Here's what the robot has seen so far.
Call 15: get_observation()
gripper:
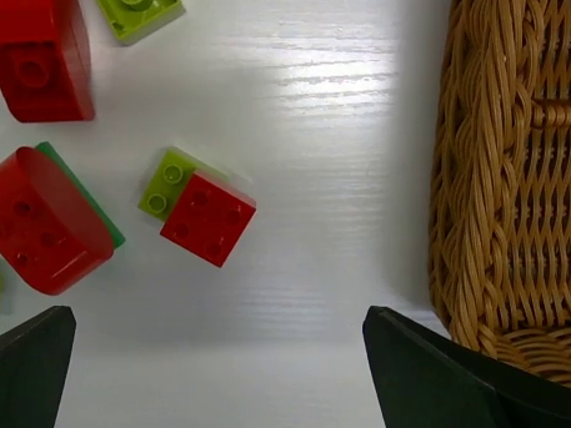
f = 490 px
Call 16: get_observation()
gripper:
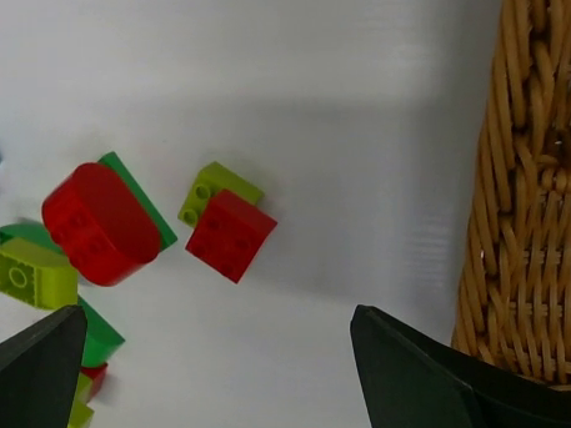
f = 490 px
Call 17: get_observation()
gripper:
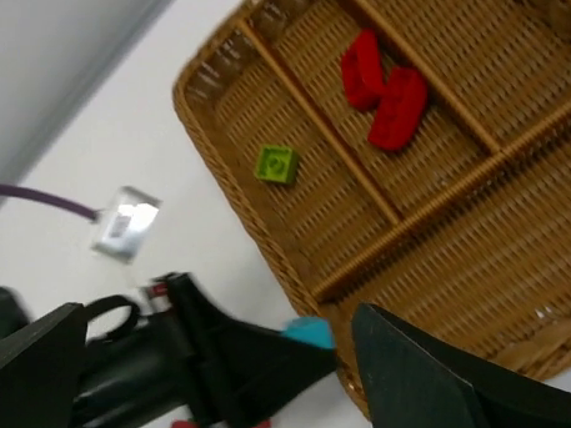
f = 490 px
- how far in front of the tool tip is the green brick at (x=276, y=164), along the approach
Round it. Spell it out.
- Twenty-eight centimetres
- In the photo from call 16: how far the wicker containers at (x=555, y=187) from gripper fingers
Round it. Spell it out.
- Eleven centimetres
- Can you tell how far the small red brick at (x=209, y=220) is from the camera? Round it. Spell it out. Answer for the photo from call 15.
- Twenty-one centimetres
